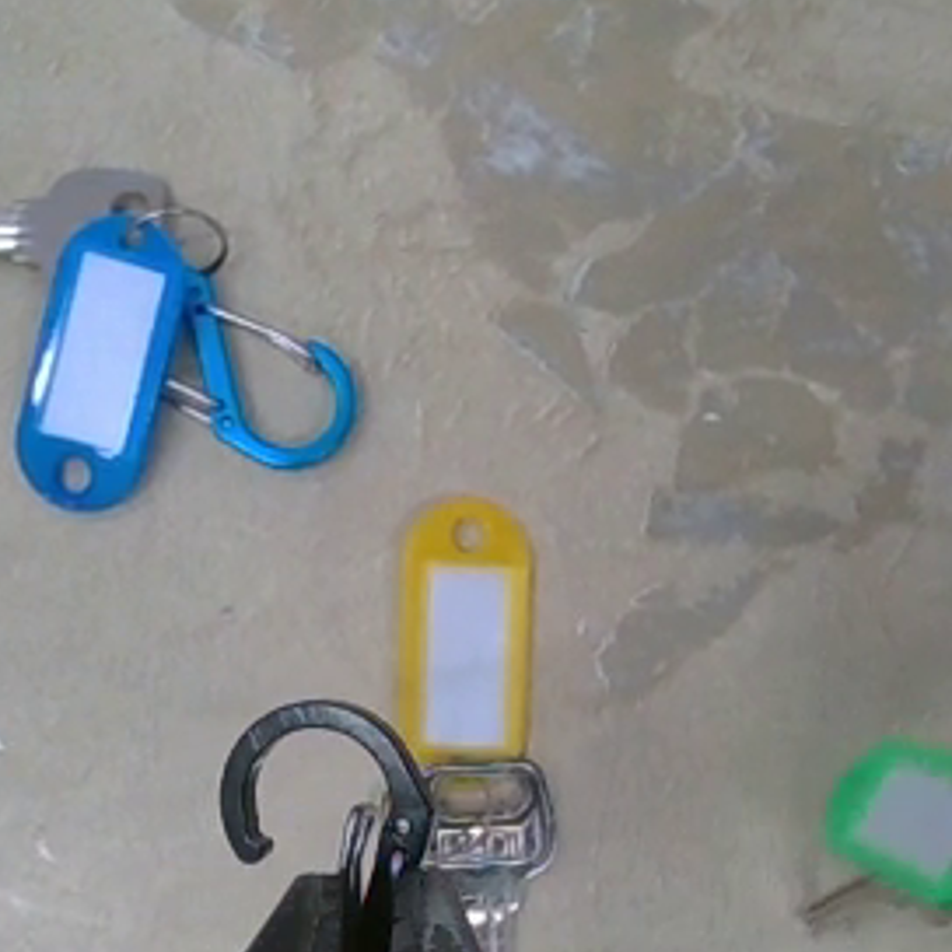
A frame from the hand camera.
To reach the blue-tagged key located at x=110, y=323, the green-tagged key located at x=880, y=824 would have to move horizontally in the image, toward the left.
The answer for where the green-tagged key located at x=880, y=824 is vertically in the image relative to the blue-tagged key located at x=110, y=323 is down.
